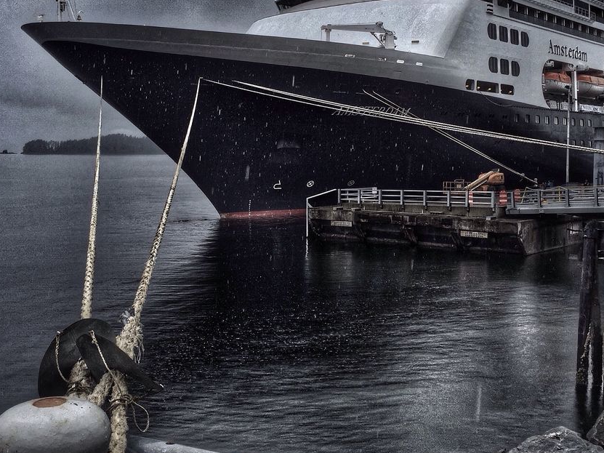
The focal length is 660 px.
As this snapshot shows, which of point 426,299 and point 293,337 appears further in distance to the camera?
point 426,299

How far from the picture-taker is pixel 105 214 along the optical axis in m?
57.1

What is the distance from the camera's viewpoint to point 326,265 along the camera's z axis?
25.9 metres

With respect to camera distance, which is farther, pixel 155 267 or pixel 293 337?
pixel 155 267

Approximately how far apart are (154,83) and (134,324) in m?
19.4

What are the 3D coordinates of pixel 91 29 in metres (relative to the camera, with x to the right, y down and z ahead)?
(-8.09, -7.58, 24.78)

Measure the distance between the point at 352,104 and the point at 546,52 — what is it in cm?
1393

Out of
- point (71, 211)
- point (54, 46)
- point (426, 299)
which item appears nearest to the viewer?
point (426, 299)

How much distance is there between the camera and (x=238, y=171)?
3101cm

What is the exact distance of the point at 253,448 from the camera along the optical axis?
987 cm

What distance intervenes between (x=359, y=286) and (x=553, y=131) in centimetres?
1711

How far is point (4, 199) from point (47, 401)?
82.0 meters

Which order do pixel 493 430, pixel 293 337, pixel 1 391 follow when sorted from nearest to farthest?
pixel 493 430 → pixel 1 391 → pixel 293 337

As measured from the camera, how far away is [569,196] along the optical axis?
24232 millimetres

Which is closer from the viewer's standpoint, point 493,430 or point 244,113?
point 493,430

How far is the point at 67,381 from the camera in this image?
220 inches

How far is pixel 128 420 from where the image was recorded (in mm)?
11000

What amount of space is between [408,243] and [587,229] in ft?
57.9

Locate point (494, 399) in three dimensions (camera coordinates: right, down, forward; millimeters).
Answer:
(3442, 3088, 12044)

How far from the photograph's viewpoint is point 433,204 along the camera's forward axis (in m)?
28.6

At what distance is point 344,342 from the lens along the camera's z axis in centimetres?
1569

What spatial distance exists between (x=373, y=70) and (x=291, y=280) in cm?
971

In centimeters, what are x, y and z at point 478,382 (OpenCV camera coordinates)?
(338, 298, 1289)
